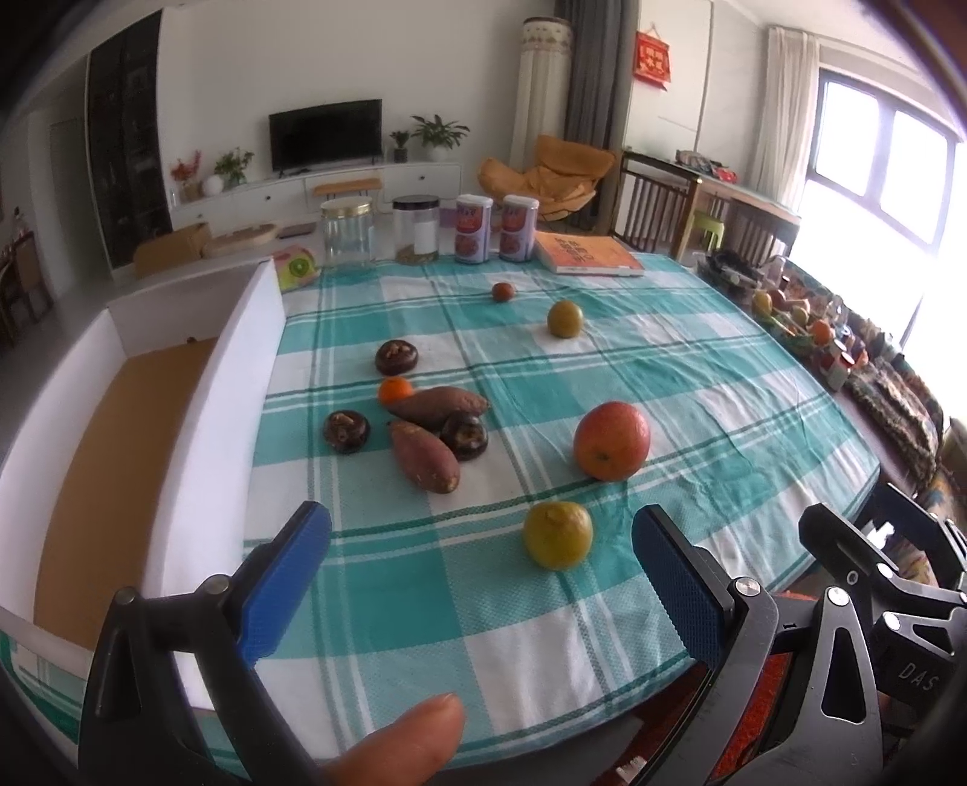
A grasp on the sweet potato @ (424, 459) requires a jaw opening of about 3.9 cm.
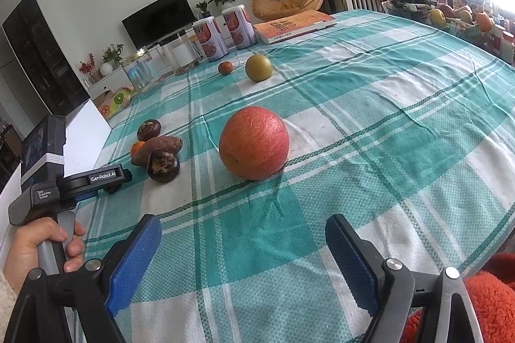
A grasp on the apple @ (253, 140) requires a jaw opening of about 6.3 cm.
